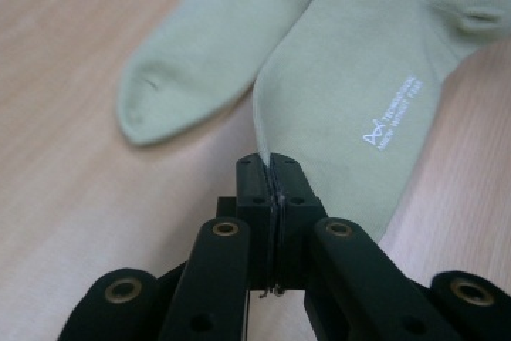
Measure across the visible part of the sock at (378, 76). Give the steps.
Real span ≈ 8.5 cm
Opposite edges: (297, 24), (434, 112)
Apparent span = √((434 - 297)² + (112 - 24)²) = 163 px
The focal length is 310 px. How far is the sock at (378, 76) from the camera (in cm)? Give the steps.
Distance = focal length · real span / apparent span = 310 · 8.5 / 163 = 16.2 cm
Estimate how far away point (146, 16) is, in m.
0.210
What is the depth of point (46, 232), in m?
0.148
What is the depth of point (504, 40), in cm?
20.2
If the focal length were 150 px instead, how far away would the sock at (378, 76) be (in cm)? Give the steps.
Distance = focal length · real span / apparent span = 150 · 8.5 / 163 = 7.8 cm
